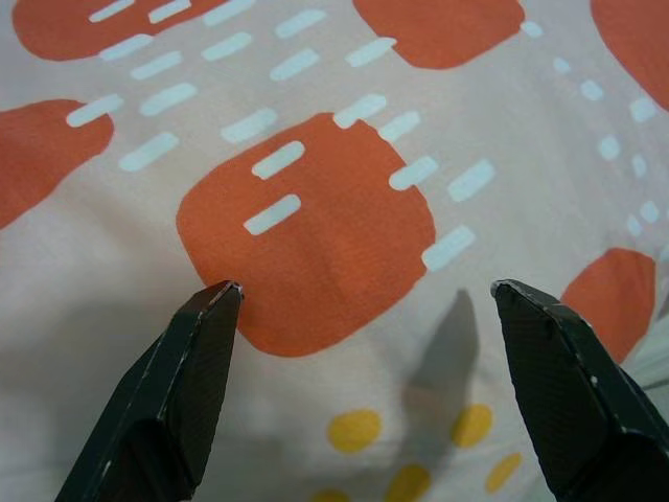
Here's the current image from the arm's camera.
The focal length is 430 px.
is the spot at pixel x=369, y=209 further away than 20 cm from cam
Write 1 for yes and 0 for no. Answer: 0
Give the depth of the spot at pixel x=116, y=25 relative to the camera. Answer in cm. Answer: About 13.8 cm from the camera.
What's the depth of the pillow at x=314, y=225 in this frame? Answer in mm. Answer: Around 118 mm.
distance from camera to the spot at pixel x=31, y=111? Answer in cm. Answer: Roughly 12.6 cm.
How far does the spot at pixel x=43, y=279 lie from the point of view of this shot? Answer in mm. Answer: Looks like 112 mm.
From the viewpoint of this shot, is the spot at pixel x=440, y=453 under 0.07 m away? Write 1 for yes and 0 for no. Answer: 0
